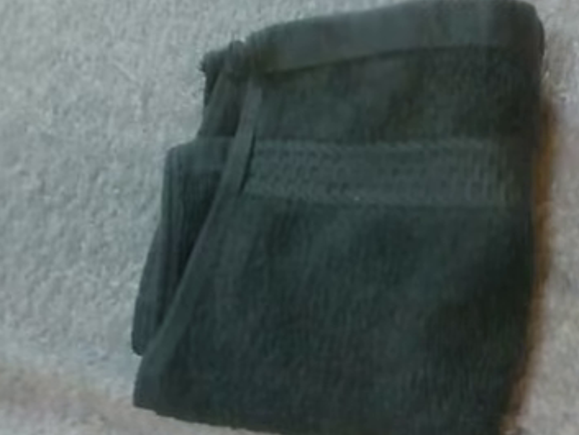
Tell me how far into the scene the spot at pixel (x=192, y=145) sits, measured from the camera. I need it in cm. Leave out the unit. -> 40.6
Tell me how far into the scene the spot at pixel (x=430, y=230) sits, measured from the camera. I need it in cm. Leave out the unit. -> 36.0
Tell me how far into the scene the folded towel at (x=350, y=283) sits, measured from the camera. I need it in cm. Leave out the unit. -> 36.2
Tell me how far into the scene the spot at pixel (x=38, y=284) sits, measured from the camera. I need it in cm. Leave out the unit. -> 42.8
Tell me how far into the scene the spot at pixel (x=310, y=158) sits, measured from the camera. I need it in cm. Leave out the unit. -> 38.5
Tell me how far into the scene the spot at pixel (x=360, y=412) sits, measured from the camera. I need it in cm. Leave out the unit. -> 34.9
